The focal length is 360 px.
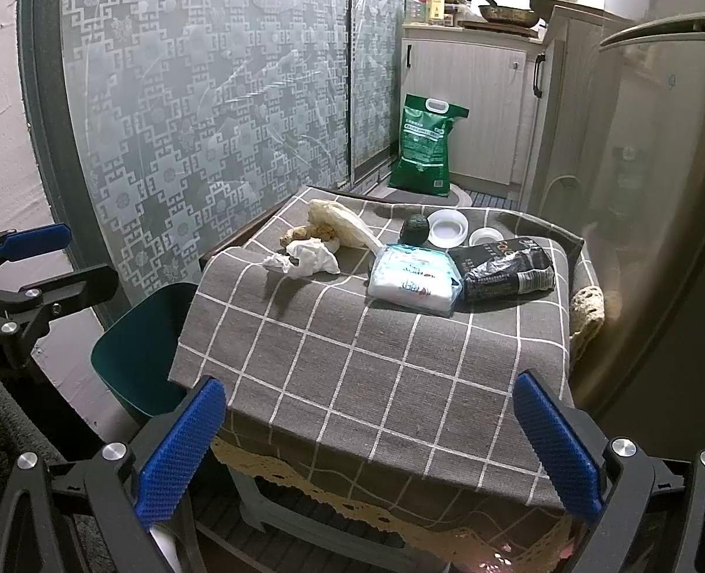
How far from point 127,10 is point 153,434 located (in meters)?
0.628

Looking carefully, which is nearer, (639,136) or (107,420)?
(639,136)

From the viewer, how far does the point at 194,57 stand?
517 mm

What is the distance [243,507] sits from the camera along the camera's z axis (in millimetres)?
493

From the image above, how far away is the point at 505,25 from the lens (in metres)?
1.031

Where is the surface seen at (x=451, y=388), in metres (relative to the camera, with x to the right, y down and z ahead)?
(0.056, 0.059, 0.193)

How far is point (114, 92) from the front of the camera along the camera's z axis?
0.408 meters

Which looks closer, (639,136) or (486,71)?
(639,136)

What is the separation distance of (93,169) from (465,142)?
1.398 m

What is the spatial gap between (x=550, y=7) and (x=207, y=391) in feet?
2.454

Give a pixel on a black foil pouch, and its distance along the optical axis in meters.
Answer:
(508, 266), 0.234 meters

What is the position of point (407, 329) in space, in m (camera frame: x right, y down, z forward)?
(0.033, 0.026, 0.213)

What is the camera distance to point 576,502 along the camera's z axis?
0.198 feet

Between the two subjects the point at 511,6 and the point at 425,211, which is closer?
the point at 425,211

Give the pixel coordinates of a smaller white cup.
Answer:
[485, 235]

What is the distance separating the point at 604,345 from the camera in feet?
0.743

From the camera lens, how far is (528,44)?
102.8cm

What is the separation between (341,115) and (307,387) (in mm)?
1061

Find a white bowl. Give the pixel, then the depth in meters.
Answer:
(447, 227), 0.322 meters

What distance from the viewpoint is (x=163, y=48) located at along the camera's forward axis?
17.70 inches
